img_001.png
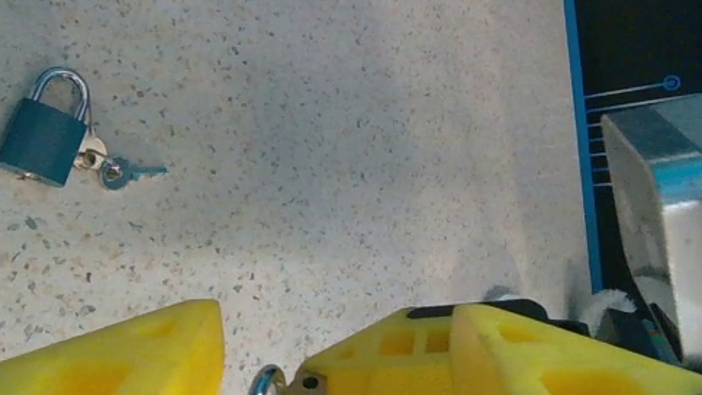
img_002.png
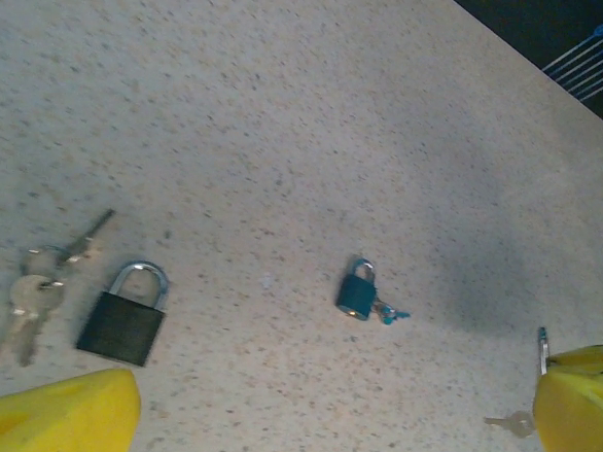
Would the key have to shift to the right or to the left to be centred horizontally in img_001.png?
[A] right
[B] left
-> A
